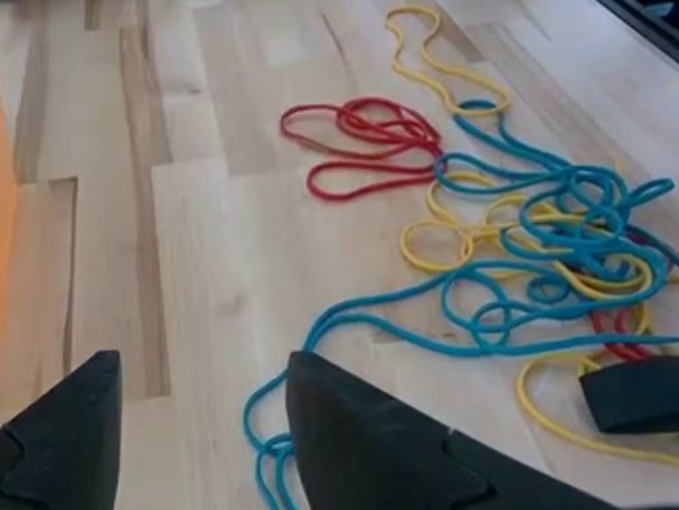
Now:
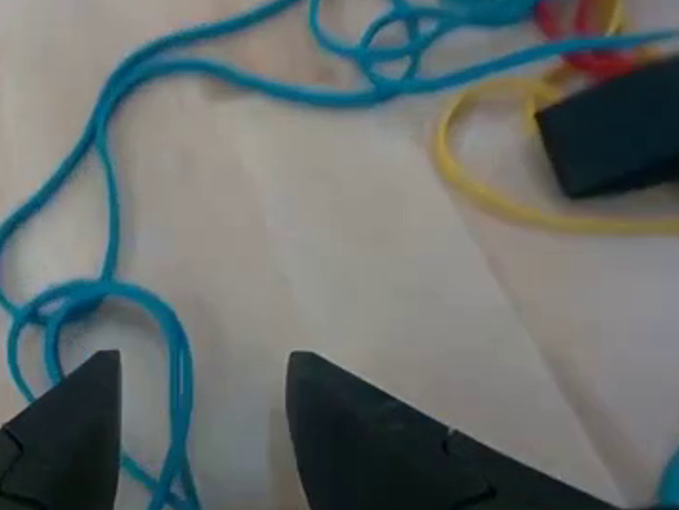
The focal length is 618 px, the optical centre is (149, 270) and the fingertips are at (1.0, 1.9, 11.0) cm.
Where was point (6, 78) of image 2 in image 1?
[254, 311]
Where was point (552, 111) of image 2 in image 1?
[589, 376]
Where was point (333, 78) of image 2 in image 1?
[453, 338]
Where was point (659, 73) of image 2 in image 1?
[666, 361]
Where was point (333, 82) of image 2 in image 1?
[453, 340]
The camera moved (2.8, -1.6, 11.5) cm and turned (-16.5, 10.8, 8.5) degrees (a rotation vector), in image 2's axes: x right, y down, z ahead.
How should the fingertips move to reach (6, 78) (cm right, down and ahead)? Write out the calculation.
Same point in image 1: (254, 311)
Lens distortion: small
With the camera's turn undone = (254, 311) rotated by (16.5, -10.8, -8.5) degrees = (129, 124)
Disparity in x = 129 - 6 = 123 px
Pixels from centre = 129 - 149 = -20 px
Depth = (focal length * move right - pixels from centre * move ahead) / disparity = (618 * 2.8 - (-20) * 11.5) / 123 = (1730.4 - (-230)) / 123 = 1960.4 / 123 = 15.9 cm
Right of the camera = (x - centre x) * depth / focal length = (6 - 149) * 15.9 / 618 = -3.7 cm
Down from the camera = (y - centre y) * depth / focal length = (78 - 270) * 15.9 / 618 = -4.9 cm
From the fingertips = (right, down, depth) - fingertips = (-3.7, -4.9, 15.9) - (1.0, 1.9, 11.0) = (-4.7, -6.8, 4.9) cm
Would the fingertips close on that exact spot? no
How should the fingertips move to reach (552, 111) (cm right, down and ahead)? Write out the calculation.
Same point in image 1: (589, 376)
Lens distortion: small
With the camera's turn undone = (589, 376) rotated by (16.5, -10.8, -8.5) degrees = (432, 143)
Disparity in x = 432 - 552 = -120 px
Pixels from centre = 432 - 149 = 283 px
Depth = (focal length * move right - pixels from centre * move ahead) / disparity = (618 * 2.8 - 283 * 11.5) / (-120) = (1730.4 - 3254.5) / (-120) = -1524.1 / (-120) = 12.7 cm
Right of the camera = (x - centre x) * depth / focal length = (552 - 149) * 12.7 / 618 = 8.3 cm
Down from the camera = (y - centre y) * depth / focal length = (111 - 270) * 12.7 / 618 = -3.3 cm
From the fingertips = (right, down, depth) - fingertips = (8.3, -3.3, 12.7) - (1.0, 1.9, 11.0) = (7.3, -5.2, 1.7) cm
Would the fingertips close on that exact spot? no
